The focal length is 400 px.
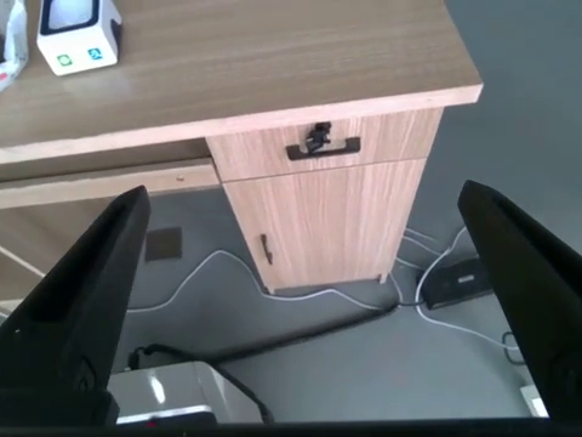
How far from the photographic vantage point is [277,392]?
1010 mm

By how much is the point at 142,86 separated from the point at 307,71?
0.226 metres

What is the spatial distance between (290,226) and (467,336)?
0.625m

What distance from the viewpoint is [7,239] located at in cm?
79.1

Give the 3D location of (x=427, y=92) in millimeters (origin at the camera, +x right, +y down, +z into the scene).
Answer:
(163, -152, 479)

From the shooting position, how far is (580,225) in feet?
3.977

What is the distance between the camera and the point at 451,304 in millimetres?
1080

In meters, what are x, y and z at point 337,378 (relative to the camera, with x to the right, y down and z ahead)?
(0.118, 0.409, 1.021)

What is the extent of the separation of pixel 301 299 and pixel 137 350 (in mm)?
459

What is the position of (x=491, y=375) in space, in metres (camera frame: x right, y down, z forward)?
(0.497, 0.390, 1.000)

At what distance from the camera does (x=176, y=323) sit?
1066mm

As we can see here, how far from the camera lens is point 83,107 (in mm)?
517

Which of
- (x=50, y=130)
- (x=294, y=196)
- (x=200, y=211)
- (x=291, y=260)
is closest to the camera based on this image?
(x=50, y=130)

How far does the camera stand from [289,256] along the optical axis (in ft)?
2.861

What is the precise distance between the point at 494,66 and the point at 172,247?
141.6cm

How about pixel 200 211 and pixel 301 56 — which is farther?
pixel 200 211

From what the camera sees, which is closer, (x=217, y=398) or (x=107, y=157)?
(x=107, y=157)

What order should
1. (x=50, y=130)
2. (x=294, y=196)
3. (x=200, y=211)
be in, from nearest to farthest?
1. (x=50, y=130)
2. (x=294, y=196)
3. (x=200, y=211)

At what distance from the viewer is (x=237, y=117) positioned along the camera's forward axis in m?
0.484

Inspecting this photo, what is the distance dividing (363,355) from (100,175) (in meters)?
0.789

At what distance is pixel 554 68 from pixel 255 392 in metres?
1.611

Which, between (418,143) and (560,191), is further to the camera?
(560,191)

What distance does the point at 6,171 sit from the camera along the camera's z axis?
590 mm
